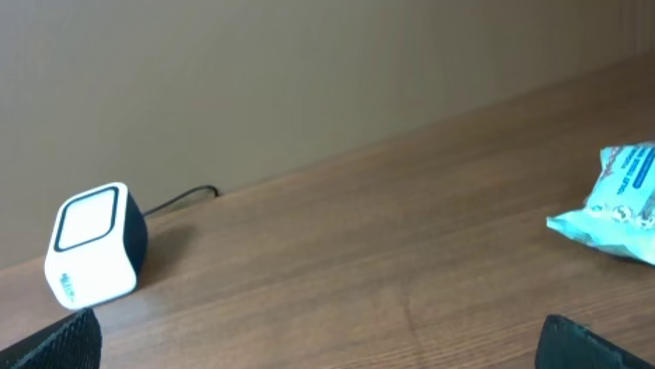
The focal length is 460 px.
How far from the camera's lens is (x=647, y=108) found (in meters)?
0.51

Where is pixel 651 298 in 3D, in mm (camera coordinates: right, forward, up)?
(211, 300, -74)

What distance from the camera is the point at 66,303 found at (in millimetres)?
484

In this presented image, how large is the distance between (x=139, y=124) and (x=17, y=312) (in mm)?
265

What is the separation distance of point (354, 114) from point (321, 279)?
27.9 cm

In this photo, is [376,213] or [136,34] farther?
[136,34]

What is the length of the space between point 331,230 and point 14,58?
1.432 feet

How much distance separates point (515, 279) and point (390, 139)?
1.064ft

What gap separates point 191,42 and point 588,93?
509 mm

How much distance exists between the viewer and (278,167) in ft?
2.11

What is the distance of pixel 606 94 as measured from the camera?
0.57 metres

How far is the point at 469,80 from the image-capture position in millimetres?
624

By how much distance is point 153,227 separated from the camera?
0.62 m

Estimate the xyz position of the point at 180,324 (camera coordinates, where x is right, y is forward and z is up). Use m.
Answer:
(-0.136, 0.420, -0.129)

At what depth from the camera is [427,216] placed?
0.45 metres

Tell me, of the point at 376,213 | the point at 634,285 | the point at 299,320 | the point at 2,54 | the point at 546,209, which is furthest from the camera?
the point at 2,54

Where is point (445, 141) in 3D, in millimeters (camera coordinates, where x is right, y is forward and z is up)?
(151, 585, 56)

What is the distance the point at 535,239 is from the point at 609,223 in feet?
0.22

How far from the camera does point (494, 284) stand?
1.149ft

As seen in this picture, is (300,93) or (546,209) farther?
(300,93)

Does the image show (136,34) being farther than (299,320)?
Yes

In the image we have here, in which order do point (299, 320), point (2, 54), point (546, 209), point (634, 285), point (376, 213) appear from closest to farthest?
point (634, 285) → point (299, 320) → point (546, 209) → point (376, 213) → point (2, 54)

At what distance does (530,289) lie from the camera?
334mm
